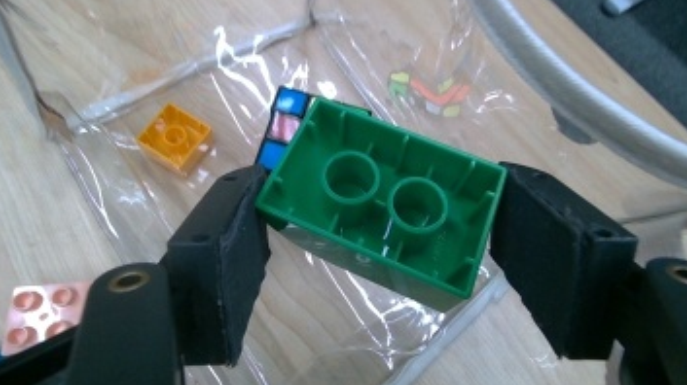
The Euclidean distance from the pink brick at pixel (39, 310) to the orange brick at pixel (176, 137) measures 11.2 cm.
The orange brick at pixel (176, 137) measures 3.5 cm across.
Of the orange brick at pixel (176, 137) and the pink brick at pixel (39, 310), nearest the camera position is the pink brick.
